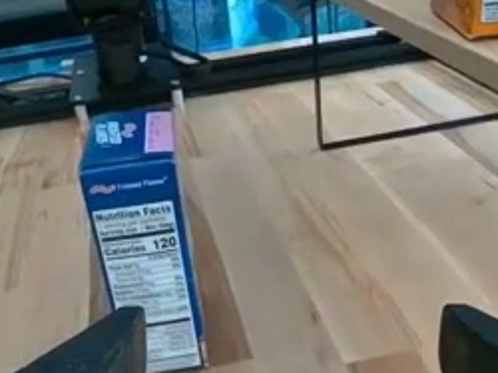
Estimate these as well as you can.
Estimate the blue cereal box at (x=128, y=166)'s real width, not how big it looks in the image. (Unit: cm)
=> Approximately 4.2 centimetres.
